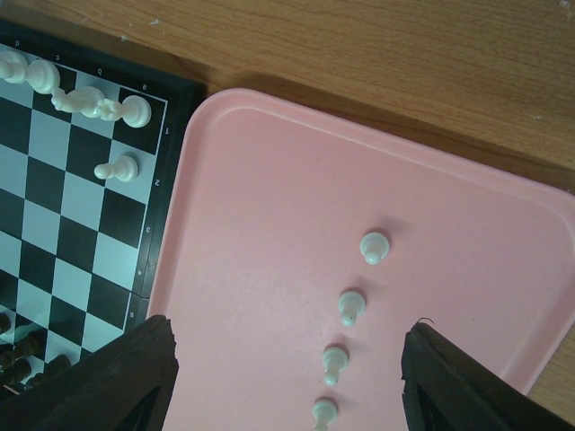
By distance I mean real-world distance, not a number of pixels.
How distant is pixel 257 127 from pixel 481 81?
0.116 metres

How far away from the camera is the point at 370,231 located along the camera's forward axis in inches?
7.71

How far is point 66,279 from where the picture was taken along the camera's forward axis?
24.9 cm

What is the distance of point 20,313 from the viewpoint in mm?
270

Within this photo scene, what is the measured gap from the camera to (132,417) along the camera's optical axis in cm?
7.6

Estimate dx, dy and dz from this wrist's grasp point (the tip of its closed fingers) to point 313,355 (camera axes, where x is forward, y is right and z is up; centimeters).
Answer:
(12.7, 1.5, -5.5)

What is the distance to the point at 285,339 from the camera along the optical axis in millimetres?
226

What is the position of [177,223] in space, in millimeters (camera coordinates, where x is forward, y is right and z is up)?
(222, -70, -5)

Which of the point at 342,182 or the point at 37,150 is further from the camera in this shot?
the point at 37,150

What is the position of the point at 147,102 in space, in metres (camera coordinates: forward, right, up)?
(0.201, -0.080, 0.064)

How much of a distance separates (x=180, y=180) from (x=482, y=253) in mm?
174

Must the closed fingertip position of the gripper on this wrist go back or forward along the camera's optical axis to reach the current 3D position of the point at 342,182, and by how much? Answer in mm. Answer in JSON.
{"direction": "forward", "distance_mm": 99}

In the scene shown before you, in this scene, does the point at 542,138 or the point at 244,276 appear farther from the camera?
the point at 244,276

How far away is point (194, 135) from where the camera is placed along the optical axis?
204 mm

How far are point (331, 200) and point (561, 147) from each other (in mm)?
113

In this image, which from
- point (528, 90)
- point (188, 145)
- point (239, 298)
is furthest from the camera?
point (239, 298)

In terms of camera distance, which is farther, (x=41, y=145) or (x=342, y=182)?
(x=41, y=145)

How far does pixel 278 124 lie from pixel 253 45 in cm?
4.6

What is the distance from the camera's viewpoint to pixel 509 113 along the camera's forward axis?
0.168m

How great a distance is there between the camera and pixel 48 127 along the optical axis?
0.225 meters

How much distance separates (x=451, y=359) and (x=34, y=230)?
0.278m

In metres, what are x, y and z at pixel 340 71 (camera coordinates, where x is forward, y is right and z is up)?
(0.185, 0.028, 0.076)

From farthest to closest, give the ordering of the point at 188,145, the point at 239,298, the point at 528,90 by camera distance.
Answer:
1. the point at 239,298
2. the point at 188,145
3. the point at 528,90

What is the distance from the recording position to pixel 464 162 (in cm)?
16.9

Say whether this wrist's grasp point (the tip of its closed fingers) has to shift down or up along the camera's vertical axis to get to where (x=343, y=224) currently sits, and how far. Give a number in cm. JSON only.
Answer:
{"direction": "up", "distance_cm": 2.8}

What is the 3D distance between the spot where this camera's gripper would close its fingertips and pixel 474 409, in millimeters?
48

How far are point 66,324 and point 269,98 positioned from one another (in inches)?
8.77
